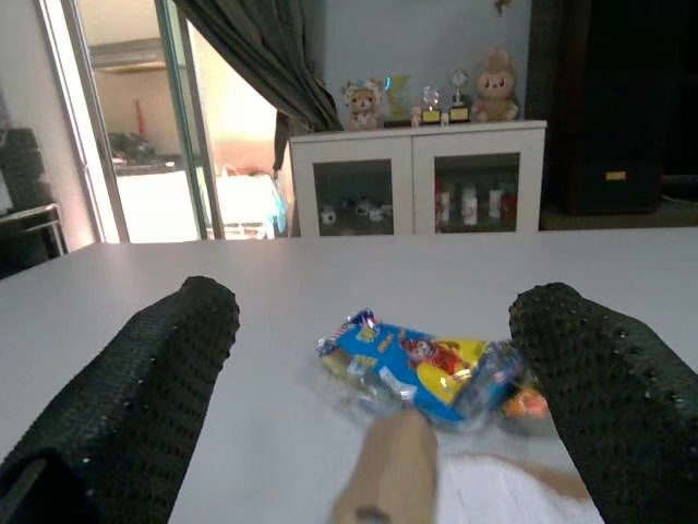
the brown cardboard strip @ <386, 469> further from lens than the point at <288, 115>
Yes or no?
no
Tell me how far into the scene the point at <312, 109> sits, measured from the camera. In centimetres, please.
Estimated at 144.9 cm.
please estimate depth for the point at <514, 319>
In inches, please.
Its depth is about 4.0 in.
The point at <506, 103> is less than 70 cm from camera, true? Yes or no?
no
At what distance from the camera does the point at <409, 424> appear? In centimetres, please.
28.6 cm from the camera.
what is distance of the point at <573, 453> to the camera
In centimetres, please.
Roughly 8.2 cm.
